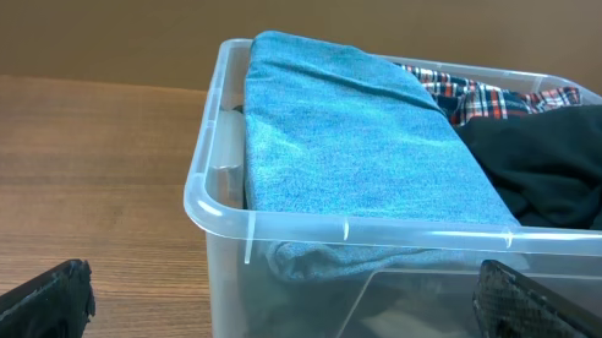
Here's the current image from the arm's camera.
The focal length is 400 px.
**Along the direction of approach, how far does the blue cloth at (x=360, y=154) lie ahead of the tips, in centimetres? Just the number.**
17.7

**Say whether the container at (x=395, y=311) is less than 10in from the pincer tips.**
yes

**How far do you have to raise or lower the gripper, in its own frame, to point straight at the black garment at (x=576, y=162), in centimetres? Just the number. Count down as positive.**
6.0

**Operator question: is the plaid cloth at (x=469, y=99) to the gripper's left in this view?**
no

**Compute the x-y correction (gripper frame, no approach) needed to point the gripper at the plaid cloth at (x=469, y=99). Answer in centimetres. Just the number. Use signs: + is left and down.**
[-17.7, 6.1]

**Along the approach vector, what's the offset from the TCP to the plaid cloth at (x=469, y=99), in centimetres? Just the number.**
29.0

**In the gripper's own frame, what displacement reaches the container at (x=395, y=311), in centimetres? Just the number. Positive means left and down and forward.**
[-6.1, 10.9, 8.4]

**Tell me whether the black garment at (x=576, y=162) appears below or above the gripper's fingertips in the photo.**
above

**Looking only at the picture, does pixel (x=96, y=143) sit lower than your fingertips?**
no

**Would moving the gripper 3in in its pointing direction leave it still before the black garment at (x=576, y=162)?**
yes

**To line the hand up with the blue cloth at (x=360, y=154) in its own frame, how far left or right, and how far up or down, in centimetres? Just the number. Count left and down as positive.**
[-5.3, 6.1]

